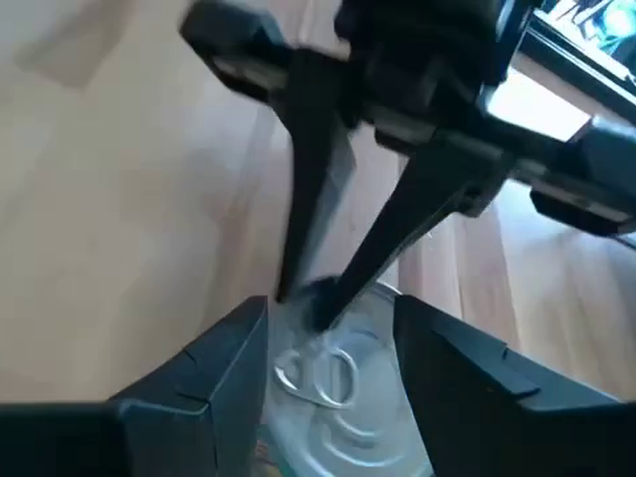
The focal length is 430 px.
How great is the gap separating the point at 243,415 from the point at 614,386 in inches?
11.68

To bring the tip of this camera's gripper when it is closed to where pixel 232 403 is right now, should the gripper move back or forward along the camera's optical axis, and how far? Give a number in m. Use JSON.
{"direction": "back", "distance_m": 0.042}

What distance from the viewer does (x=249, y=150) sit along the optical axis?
22.9cm

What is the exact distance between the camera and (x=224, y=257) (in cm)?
19.0

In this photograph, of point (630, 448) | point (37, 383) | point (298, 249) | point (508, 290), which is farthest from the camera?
point (508, 290)

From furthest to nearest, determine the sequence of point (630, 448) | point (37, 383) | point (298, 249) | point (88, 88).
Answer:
point (88, 88)
point (298, 249)
point (37, 383)
point (630, 448)

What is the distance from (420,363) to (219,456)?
4.6 centimetres

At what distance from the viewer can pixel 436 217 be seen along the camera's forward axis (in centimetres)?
15.9

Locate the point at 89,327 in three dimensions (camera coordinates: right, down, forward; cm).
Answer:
(-8.2, 3.2, 14.9)

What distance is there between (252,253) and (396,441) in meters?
0.098

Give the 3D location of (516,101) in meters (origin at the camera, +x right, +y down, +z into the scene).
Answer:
(0.196, -0.137, 0.436)

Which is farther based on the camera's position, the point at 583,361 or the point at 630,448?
the point at 583,361

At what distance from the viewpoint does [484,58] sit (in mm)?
143

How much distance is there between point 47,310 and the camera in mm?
145

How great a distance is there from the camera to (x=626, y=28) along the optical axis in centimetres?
264.7

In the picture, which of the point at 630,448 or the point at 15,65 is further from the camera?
the point at 15,65

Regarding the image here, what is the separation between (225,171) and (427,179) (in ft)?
0.348

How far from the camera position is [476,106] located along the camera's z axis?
6.01 inches

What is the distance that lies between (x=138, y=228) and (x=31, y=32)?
0.115 meters

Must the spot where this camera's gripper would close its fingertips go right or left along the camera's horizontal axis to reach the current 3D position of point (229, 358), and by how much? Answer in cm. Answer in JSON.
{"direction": "left", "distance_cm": 2.0}

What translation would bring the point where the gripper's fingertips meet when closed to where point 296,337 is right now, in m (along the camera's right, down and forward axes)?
(-0.014, 0.018, 0.052)

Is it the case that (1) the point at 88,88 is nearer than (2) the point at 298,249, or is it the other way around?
(2) the point at 298,249

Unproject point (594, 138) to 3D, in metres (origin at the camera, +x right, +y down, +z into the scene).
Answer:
(0.086, -0.031, 0.137)

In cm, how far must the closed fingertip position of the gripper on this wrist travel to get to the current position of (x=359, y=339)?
7.0

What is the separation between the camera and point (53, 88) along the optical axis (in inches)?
7.46

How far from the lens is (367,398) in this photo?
0.535 feet

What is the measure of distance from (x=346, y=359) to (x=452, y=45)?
118 millimetres
